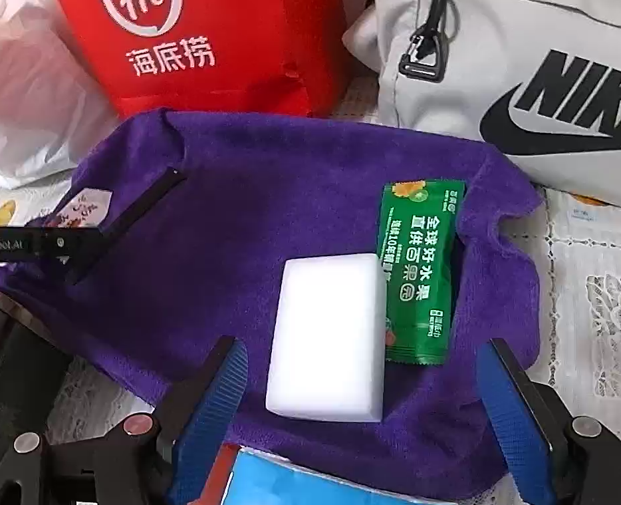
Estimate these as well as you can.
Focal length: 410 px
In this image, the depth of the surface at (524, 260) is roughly 18.0 cm.
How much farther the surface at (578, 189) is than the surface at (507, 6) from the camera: 4.3 cm.
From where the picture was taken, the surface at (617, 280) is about 19.7 cm away.
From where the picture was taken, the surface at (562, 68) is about 18.3 cm away.
